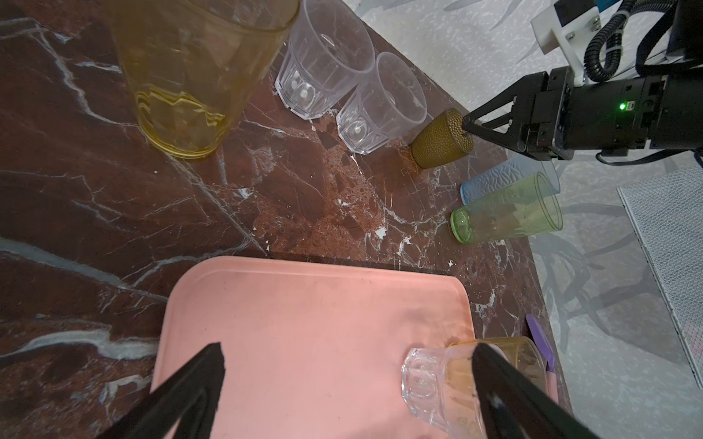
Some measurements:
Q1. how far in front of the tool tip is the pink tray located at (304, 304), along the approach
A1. Approximately 112 mm

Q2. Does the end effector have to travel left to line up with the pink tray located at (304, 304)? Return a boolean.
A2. True

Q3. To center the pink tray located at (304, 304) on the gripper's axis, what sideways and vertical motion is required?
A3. 41 mm left, 83 mm down

